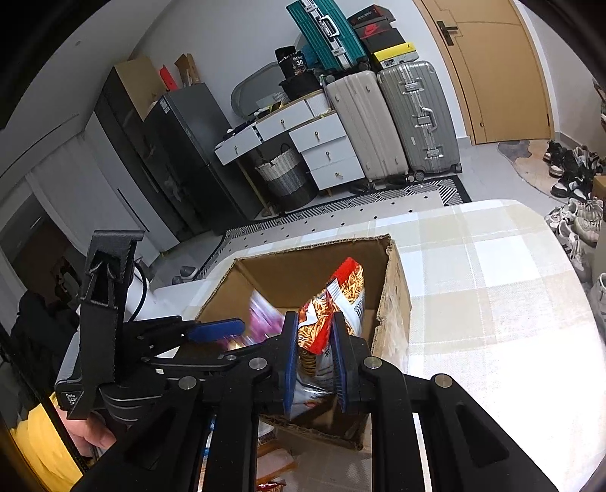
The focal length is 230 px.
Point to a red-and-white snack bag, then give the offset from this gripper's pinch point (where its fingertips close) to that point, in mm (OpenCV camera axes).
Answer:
(333, 299), offset (11, -13, 9)

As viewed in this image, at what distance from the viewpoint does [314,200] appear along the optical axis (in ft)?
6.37

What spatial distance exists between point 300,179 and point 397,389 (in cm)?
195.7

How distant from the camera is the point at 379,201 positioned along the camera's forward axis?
4.762 ft

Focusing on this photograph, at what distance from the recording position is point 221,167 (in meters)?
1.96

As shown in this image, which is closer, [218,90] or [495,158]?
[495,158]

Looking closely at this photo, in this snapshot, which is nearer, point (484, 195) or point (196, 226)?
point (484, 195)

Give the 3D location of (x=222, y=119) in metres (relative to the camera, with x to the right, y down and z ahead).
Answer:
(-0.974, -1.518, 2.012)

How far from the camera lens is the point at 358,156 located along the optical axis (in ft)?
4.93

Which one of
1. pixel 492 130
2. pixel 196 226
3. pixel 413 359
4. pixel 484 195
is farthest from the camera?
pixel 196 226

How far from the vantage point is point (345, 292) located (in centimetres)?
14.7

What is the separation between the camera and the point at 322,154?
1.58 metres

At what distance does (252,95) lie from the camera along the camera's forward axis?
174.3cm

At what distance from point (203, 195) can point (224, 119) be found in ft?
2.87

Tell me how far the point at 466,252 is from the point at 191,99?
254.3cm

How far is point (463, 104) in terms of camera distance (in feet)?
4.52

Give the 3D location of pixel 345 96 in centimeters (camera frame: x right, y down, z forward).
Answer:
(20.2, -105.2, 121.0)

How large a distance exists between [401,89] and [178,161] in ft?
7.01
